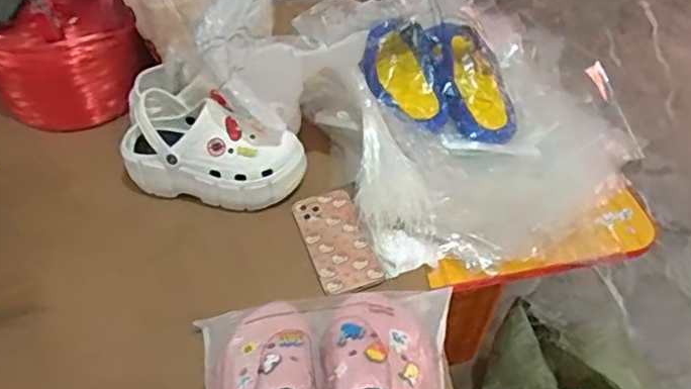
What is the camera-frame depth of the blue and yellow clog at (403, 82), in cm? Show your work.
Edge pixels: (395, 19), (431, 131)
Real size across the line of sight ≈ 17.2 cm
Size in pixels = √((431 - 395)² + (131 - 19)²) = 118 px
Focal length ≈ 590 px
Distance = focal length × real size / size in pixels = 590 × 17.2 / 118 = 86.0 cm
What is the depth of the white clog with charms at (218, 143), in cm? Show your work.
Edge pixels: (129, 95), (305, 173)
Real size across the line of sight ≈ 27.4 cm
Size in pixels = √((305 - 129)² + (173 - 95)²) = 193 px
Distance = focal length × real size / size in pixels = 590 × 27.4 / 193 = 83.8 cm
